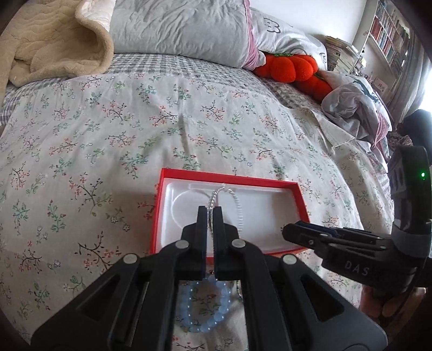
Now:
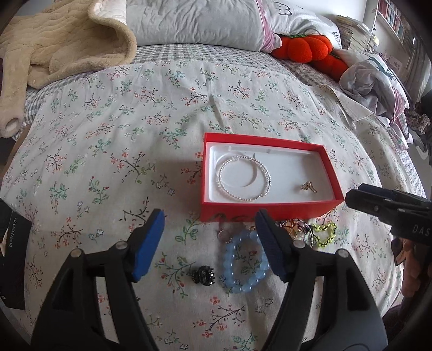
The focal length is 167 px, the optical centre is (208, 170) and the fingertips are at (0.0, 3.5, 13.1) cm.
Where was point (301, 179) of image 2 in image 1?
[269, 222]
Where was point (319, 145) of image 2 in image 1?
[292, 182]
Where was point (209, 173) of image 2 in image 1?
[164, 213]
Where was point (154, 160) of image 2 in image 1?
[111, 191]
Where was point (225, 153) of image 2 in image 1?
[183, 191]
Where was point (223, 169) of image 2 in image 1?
[181, 207]
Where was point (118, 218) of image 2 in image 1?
[73, 251]
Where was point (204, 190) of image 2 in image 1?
[156, 233]
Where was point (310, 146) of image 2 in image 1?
[282, 184]
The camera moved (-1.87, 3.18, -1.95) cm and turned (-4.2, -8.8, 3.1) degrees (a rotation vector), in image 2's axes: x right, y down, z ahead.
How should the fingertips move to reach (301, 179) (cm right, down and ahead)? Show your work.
In image 1: (269, 222)
Lens distortion: too large to triangulate
Estimated depth ≈ 19.3 cm
Right of the camera ≈ 12.1 cm
Down from the camera ≈ 1.3 cm
From the fingertips = (right, down, depth) - fingertips = (12.1, 1.3, 19.3) - (0.0, 3.5, 13.1) = (12.1, -2.2, 6.2) cm
Is that point where the fingertips would close? no
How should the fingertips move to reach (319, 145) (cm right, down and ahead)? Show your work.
In image 1: (292, 182)
Lens distortion: too large to triangulate
Estimated depth ≈ 20.5 cm
Right of the camera ≈ 16.4 cm
Down from the camera ≈ -3.6 cm
From the fingertips = (right, down, depth) - fingertips = (16.4, -3.6, 20.5) - (0.0, 3.5, 13.1) = (16.4, -7.1, 7.4) cm
Is that point where the fingertips would close? no
